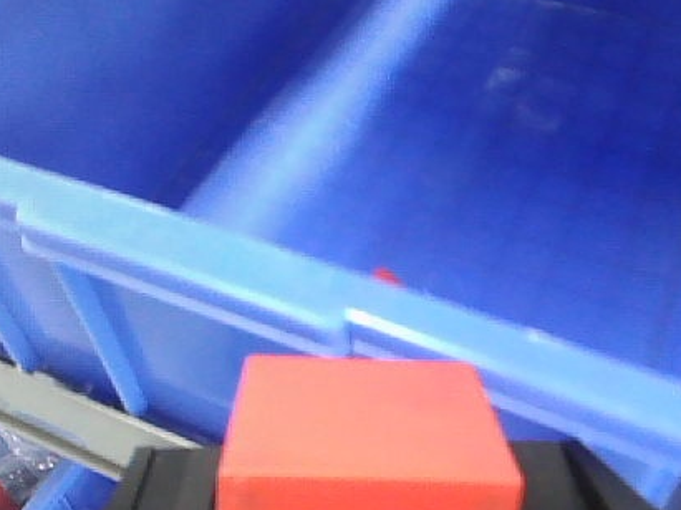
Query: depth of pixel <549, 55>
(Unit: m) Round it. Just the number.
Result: 0.60
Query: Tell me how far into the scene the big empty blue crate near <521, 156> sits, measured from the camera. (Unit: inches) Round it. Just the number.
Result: 21
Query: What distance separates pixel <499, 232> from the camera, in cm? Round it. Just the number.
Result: 49
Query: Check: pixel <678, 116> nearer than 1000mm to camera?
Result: Yes
